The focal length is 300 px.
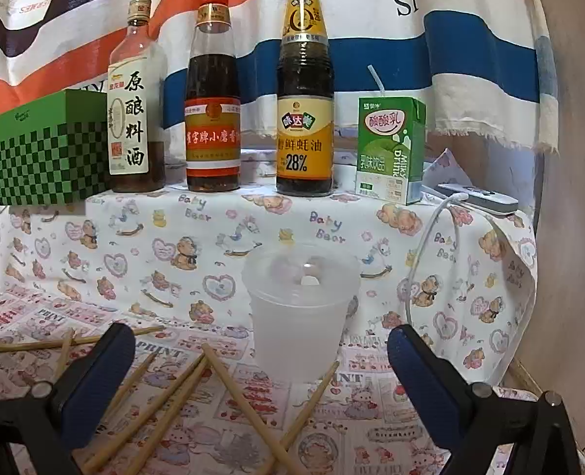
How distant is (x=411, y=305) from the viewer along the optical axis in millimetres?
303

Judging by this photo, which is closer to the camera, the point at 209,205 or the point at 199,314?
the point at 209,205

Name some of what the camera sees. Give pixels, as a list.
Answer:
- cable [428, 231]

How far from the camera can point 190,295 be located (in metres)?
0.31

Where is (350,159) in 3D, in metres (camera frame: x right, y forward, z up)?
(0.078, 0.382, 0.102)

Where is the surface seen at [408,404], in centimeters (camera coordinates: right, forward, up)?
(10.0, 20.8, -13.8)

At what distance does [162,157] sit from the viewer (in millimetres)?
325

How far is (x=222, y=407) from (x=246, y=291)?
130mm

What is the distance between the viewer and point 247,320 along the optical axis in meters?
0.32

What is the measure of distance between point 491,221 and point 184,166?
1.202 ft

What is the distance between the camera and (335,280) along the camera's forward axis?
0.741 ft

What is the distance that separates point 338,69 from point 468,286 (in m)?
0.28

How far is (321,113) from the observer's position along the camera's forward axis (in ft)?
0.88

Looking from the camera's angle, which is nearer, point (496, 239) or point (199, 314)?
point (496, 239)

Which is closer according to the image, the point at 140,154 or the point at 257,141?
the point at 140,154

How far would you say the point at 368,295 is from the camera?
0.985 ft

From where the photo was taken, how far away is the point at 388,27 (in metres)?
0.27

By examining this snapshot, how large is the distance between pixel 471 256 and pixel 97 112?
457mm
